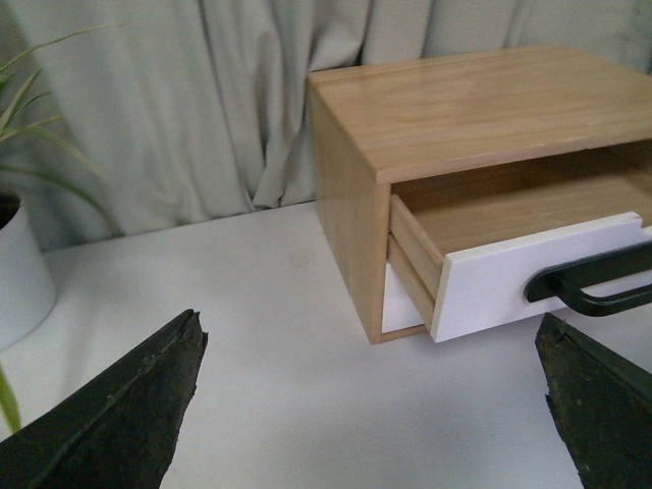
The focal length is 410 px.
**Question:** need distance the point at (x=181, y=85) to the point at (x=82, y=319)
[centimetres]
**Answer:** about 29.8 cm

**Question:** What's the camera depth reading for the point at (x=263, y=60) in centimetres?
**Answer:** about 45.6 cm

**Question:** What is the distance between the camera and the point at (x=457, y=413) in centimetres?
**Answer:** about 36.5 cm

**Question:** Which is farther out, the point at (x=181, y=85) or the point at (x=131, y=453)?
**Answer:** the point at (x=181, y=85)

